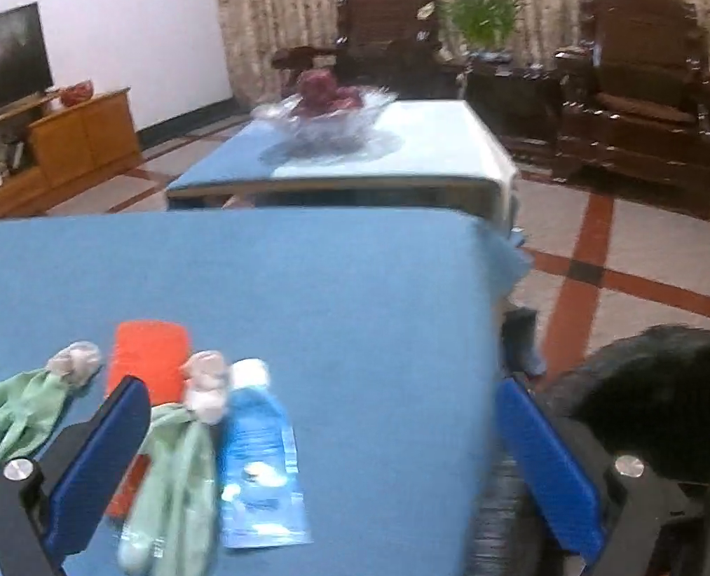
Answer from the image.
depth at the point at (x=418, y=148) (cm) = 73.3
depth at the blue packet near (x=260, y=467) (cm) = 24.1
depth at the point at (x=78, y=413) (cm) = 28.5
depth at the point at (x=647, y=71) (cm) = 163.3
